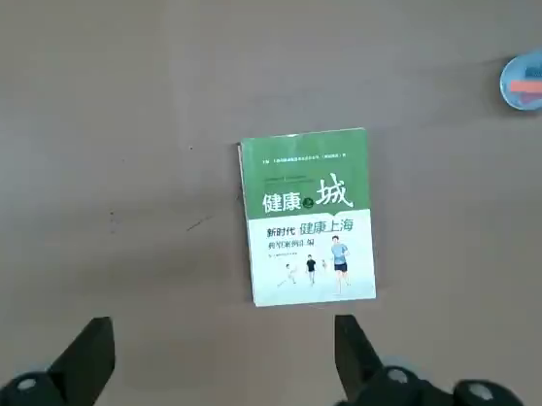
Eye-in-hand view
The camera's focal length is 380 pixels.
Would a 6.6 inches advance of the TCP along its approach vector fall short of the book at <306, 182>?

yes

Tell me whether the book at <306, 182> is above or below the gripper axis in the wrist view, and how far. Reply in plain English.

Relative to where the jaws point in the wrist view, the book at <306, 182> is 0.7 inches up.

Which direction and how far sideways to align the fingertips with the book at <306, 182>? Reply in plain English.

The TCP must translate sideways to align with the book at <306, 182>, by 3.5 inches to the right.

